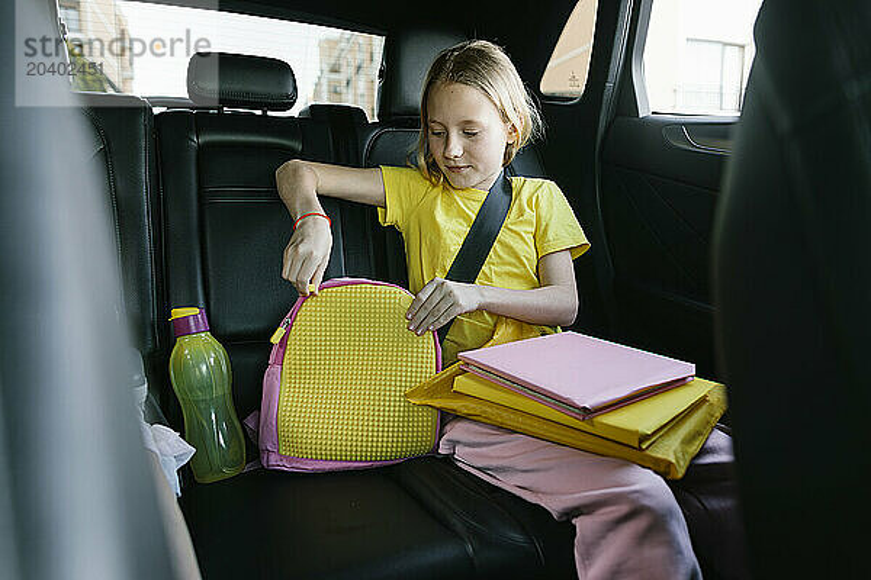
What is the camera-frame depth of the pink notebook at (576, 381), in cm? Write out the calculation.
Edge pixels: (460, 354), (694, 375)
Physical span across the line of sight ~ 33.0 cm
Apparent span = sqrt((694 - 460)**2 + (375 - 354)**2) = 235 px
Focal length ~ 740 px
Distance from the camera = focal length * physical span / apparent span = 740 * 33.0 / 235 = 103.9 cm
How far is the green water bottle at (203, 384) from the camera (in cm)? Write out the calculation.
Edge pixels: (188, 306), (221, 480)
Physical span across the line of sight ~ 30.7 cm
Apparent span = sqrt((221 - 188)**2 + (480 - 306)**2) = 177 px
Distance from the camera = focal length * physical span / apparent span = 740 * 30.7 / 177 = 128.4 cm
